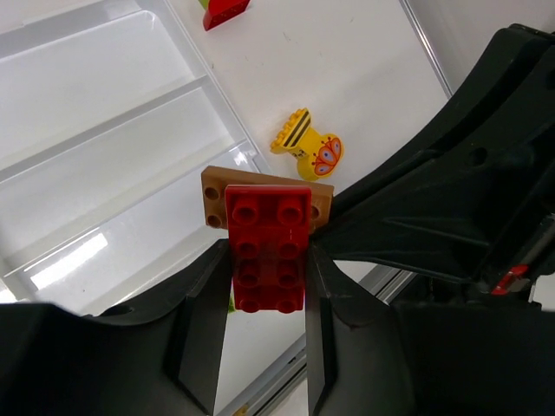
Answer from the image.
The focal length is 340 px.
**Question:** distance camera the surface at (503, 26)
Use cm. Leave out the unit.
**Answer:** 52.1

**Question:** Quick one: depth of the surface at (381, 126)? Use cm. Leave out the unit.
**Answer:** 51.4

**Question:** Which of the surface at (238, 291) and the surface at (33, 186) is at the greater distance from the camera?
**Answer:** surface at (33, 186)

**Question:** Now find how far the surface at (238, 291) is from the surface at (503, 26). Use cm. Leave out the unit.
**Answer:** 61.4

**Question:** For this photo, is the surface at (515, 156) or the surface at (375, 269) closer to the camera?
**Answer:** surface at (515, 156)

